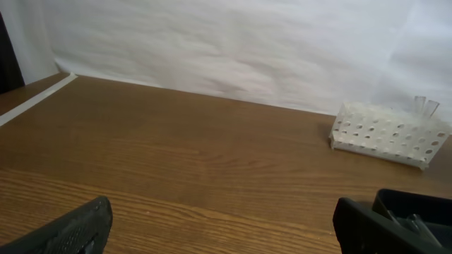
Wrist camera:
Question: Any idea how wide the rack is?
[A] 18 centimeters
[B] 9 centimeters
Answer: B

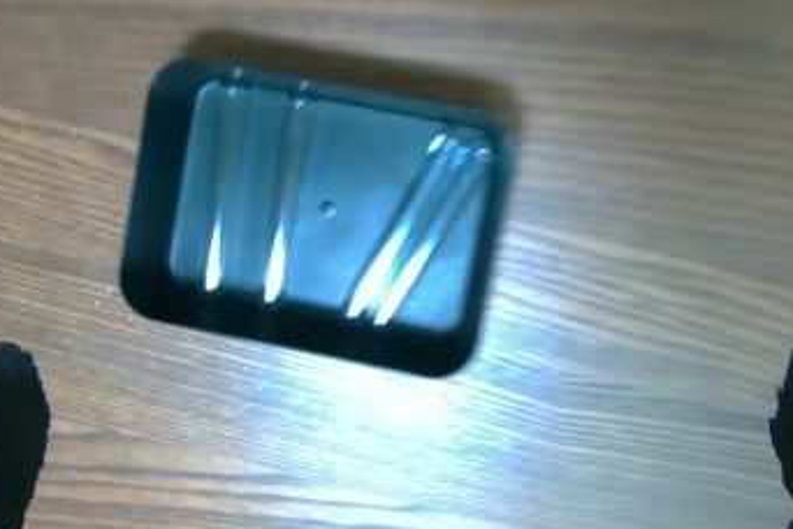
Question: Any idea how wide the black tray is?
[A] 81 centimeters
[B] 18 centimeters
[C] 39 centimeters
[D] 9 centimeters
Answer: B

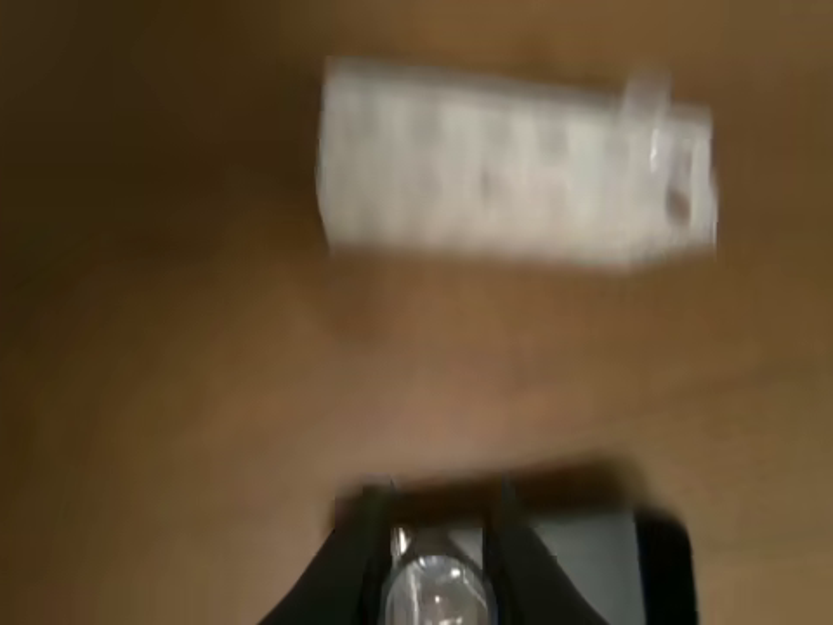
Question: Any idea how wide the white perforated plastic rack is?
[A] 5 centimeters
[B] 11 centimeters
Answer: B

